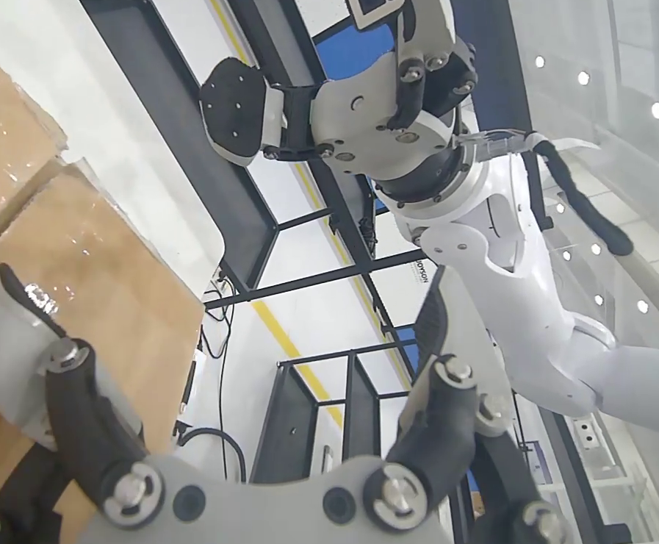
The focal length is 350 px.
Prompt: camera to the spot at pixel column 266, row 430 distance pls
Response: 149.6 centimetres

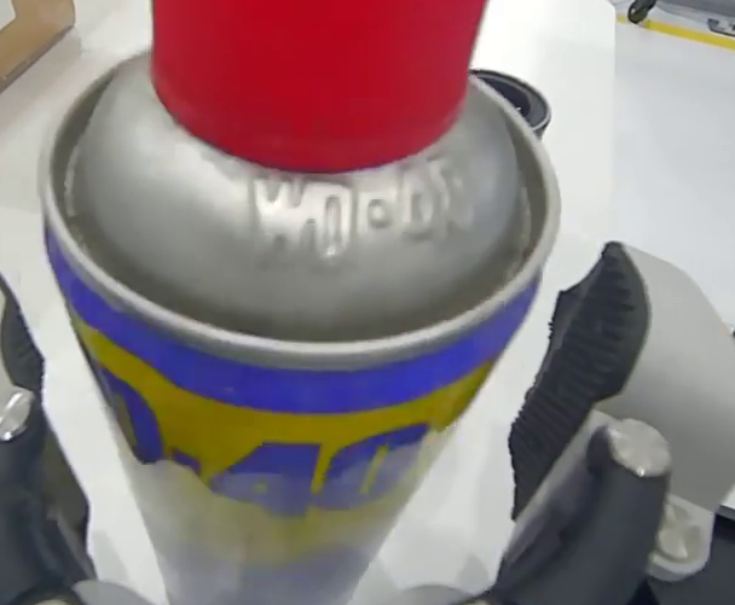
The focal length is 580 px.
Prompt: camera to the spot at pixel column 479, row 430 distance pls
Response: 22.7 centimetres

